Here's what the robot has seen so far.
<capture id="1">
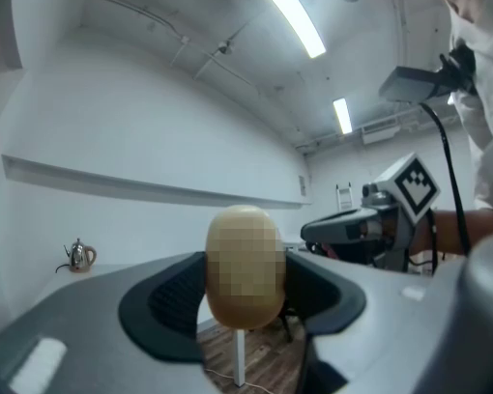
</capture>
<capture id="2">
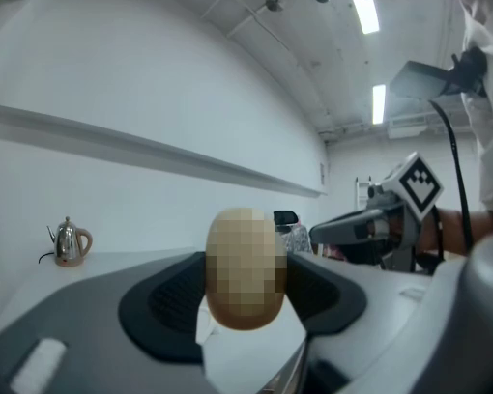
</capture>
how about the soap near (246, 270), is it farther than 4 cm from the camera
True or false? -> true
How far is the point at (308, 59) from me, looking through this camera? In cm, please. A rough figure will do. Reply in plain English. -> That's 153 cm.
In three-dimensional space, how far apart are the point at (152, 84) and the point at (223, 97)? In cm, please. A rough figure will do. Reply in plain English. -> Roughly 62 cm in a straight line.
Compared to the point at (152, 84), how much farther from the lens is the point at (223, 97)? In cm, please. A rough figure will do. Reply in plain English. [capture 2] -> Depth difference is 44 cm.
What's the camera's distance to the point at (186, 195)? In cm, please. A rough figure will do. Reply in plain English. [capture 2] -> Maybe 105 cm.
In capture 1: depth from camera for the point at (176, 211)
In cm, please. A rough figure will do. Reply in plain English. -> The point at (176, 211) sits about 138 cm away.
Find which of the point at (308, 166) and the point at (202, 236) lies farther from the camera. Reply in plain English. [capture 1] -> My answer is the point at (308, 166).
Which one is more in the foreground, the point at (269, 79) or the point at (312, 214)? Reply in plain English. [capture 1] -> The nearer one is the point at (269, 79).
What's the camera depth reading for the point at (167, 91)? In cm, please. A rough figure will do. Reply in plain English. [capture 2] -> 74 cm, roughly.
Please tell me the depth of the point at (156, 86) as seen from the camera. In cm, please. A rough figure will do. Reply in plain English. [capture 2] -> Roughly 68 cm from the viewpoint.
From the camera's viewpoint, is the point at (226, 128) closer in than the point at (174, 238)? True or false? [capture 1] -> false
